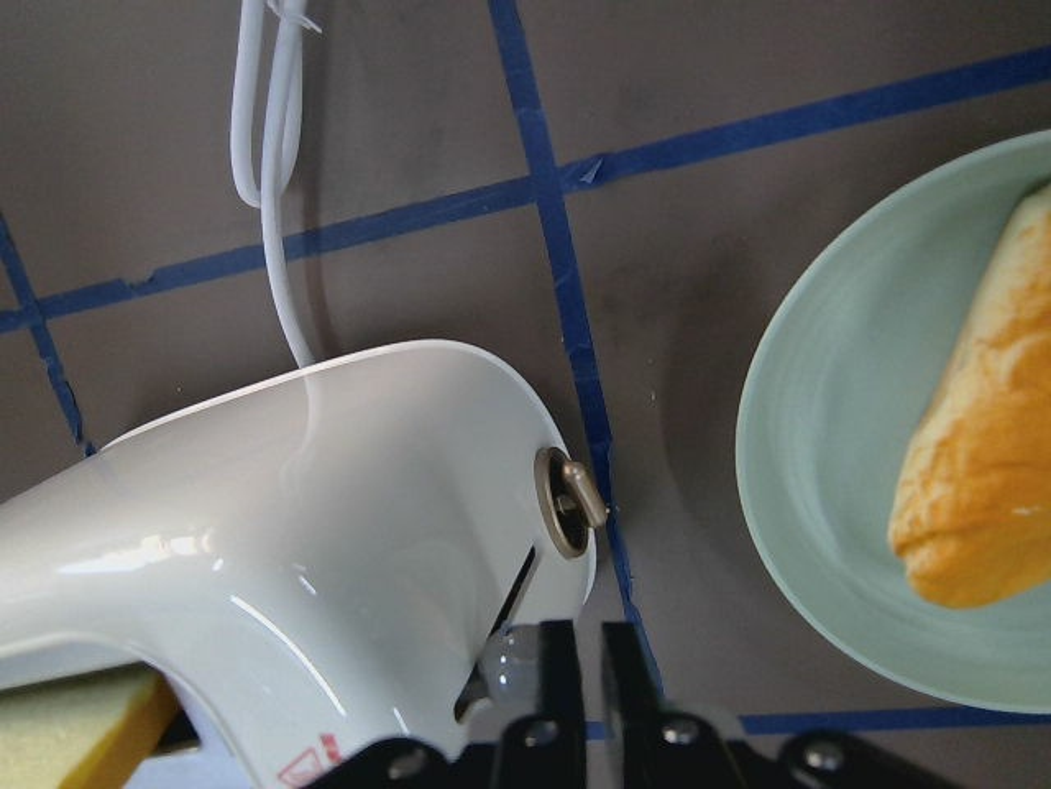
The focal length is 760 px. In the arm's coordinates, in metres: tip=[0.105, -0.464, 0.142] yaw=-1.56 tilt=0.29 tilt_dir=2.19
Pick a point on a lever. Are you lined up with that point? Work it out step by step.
Lever: pixel (508, 659)
Spot straight below the gripper: (649, 449)
Offset right in the picture: about -0.019 m
Offset up in the picture: about -0.005 m
Picture right, in the arm's axes = (cos(yaw), sin(yaw)) = (cos(-1.56), sin(-1.56)) = (0.011, -1.000)
Picture up, in the arm's axes = (-sin(yaw), cos(yaw)) = (1.000, 0.011)
Move = offset right * picture right + offset up * picture up = -0.019 * (0.011, -1.000) + (-0.005) * (1.000, 0.011) = (-0.005, 0.019) m
Target = tip + move = (0.105, -0.464) + (-0.005, 0.019) = (0.100, -0.445) m
Length of the move = sqrt((-0.005)^2 + 0.019^2) = 0.01965 m
Lined up (within 0.02 m)? 0.01965 < 0.02, so yes
